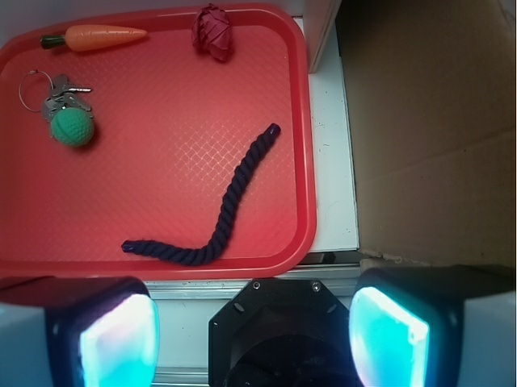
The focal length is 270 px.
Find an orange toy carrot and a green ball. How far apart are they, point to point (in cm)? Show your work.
Orange toy carrot: at (97, 37), depth: about 31.2 cm
Green ball: at (72, 127), depth: about 28.5 cm
Gap in the image plane: about 12.2 cm
Depth gap = 31.2 - 28.5 = 2.7 cm
Straight-line distance = sqrt(gap in the image plane^2 + depth gap^2) = sqrt(12.2^2 + 2.7^2) = 12.5 cm
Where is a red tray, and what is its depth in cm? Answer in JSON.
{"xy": [300, 121], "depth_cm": 30.2}
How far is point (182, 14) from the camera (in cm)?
31.4
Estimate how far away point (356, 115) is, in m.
0.292
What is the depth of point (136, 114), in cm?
31.3
